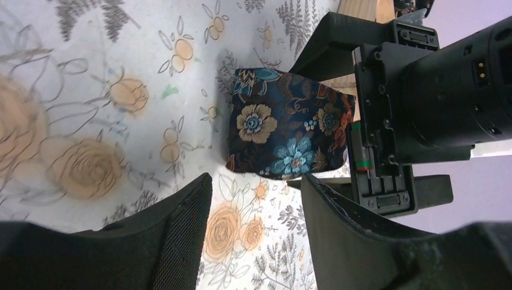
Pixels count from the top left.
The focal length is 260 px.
(1) Ignoring left-right and up-down, how far ahead of the fingers along the gripper's pointing direction is the dark blue floral cloth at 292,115?
[1] 2.4 centimeters [2] 1.6 centimeters [3] 3.6 centimeters [4] 1.0 centimeters
Solution: [3]
(2) What's the range from the camera to the flower-printed table cover at 118,66?
[1] 12.2 centimeters [2] 25.3 centimeters
Solution: [1]
(3) So is the dark blue floral cloth left of the fingers, or right of them?
[1] left [2] right
Solution: [2]
